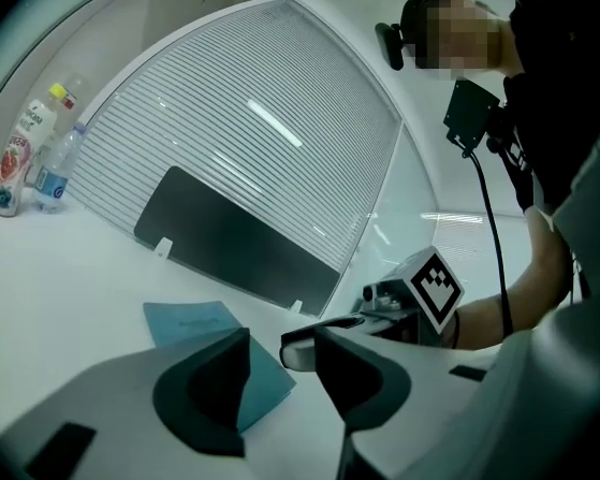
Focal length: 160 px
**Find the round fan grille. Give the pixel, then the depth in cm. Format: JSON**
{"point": null, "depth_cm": null}

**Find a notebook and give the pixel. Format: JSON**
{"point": [191, 323]}

